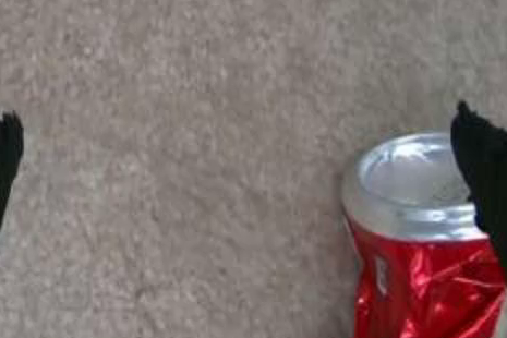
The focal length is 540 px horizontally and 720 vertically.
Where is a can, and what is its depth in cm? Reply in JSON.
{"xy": [410, 300], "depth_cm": 16.2}
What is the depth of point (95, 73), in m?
0.172
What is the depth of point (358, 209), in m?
0.175
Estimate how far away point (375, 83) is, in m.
0.196
